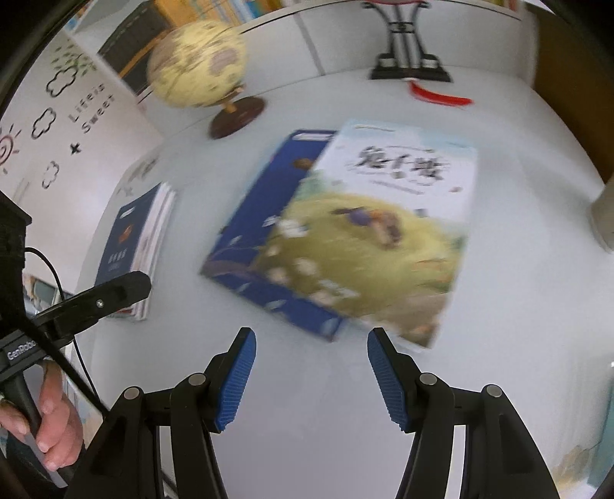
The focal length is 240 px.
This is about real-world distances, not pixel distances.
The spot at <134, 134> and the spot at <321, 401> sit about 37.3 in from each other.
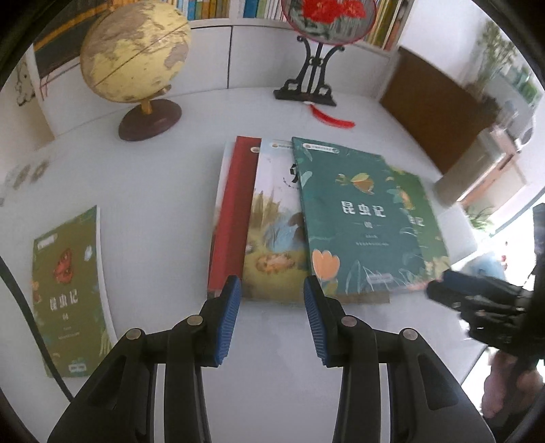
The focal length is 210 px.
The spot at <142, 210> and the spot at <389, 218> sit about 13.0 in from each other.
